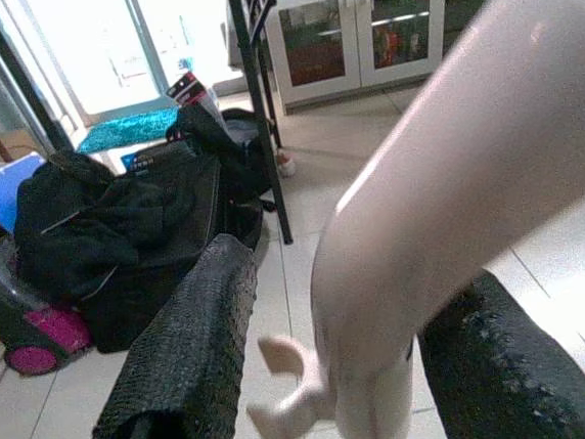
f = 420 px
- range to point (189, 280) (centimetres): 7.7
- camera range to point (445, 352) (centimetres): 7.0
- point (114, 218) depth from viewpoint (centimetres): 84.2
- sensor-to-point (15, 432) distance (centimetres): 84.1
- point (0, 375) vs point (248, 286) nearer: point (248, 286)
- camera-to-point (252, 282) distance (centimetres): 9.0
